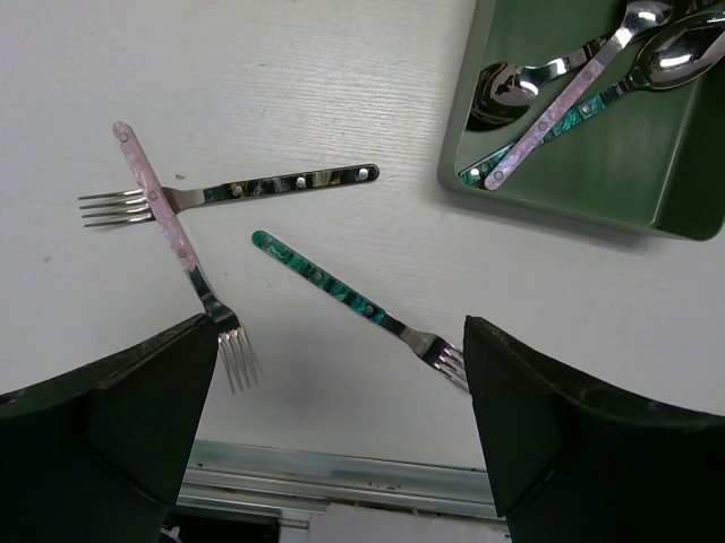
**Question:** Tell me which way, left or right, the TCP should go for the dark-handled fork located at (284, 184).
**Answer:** Left

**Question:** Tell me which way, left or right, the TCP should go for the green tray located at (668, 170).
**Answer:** Right

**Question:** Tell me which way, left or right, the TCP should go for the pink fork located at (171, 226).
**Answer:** Left

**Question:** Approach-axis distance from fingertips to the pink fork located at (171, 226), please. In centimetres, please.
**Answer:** 15.4 centimetres

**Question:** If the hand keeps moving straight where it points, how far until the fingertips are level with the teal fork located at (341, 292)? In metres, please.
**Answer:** 0.123 metres

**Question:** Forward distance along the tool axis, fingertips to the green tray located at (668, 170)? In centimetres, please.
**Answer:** 19.7 centimetres

